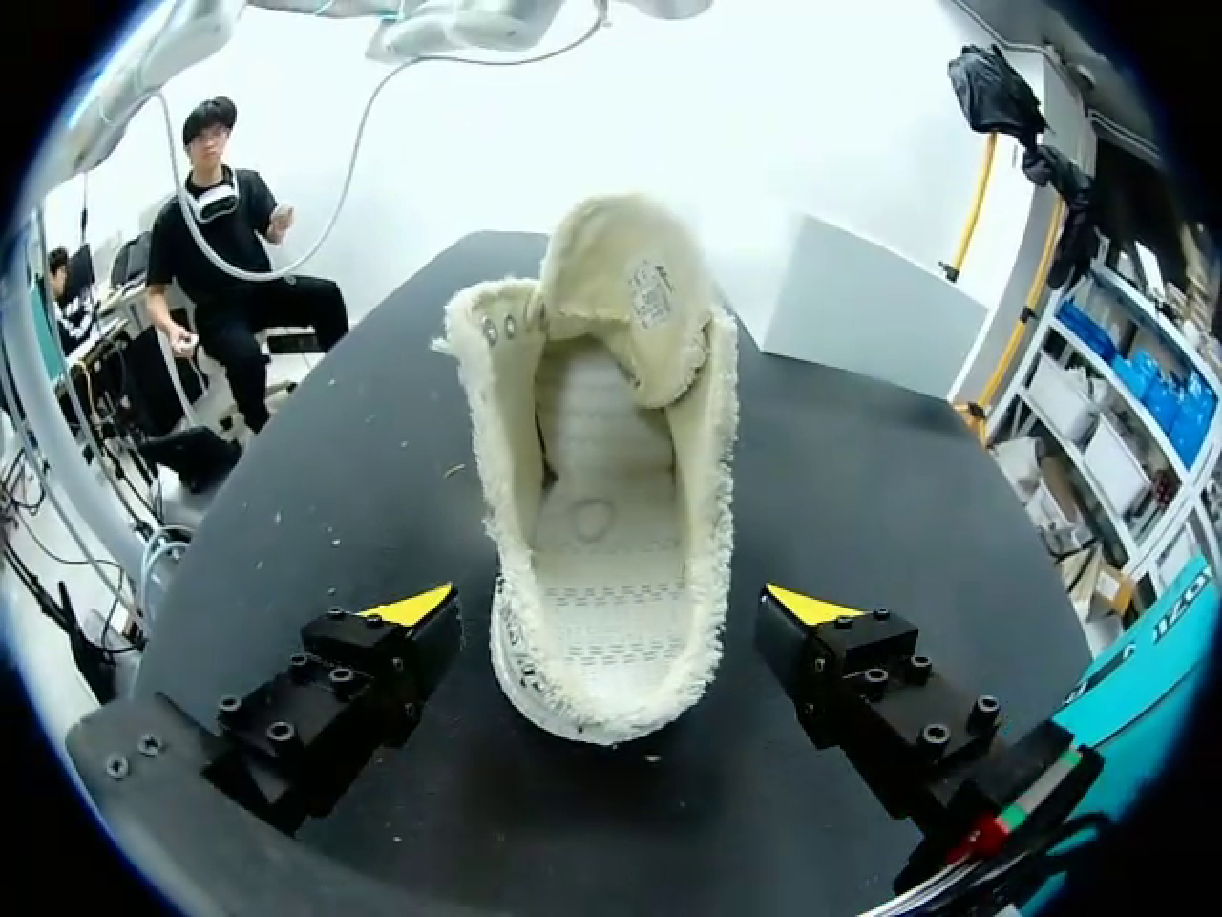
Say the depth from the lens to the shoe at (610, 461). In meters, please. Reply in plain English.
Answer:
The shoe at (610, 461) has a depth from the camera of 0.20 m.
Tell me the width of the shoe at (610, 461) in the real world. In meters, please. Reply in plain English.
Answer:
To fit around the shoe at (610, 461), the fingers should spread 0.08 m.
